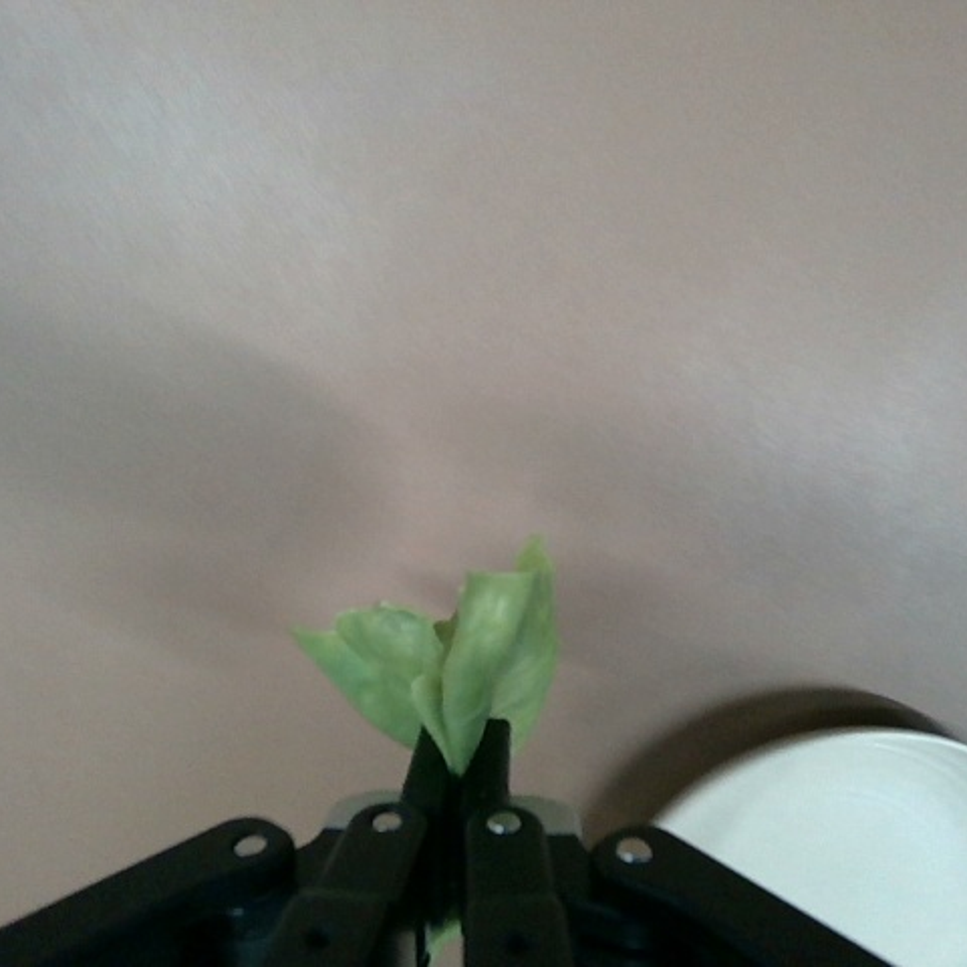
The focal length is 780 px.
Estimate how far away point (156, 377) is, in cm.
26.0
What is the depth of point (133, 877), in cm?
10.4
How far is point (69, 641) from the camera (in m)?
0.278
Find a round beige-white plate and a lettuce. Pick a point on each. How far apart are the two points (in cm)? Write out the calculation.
Round beige-white plate: pixel (895, 835), depth ≈ 31.1 cm
Lettuce: pixel (416, 673), depth ≈ 16.3 cm
Gap in the image plane ≈ 20.0 cm
Depth gap = 31.1 - 16.3 = 14.8 cm
Total distance = √(gap in the image plane² + depth gap²) = √(20.0² + 14.8²) = 24.9 cm
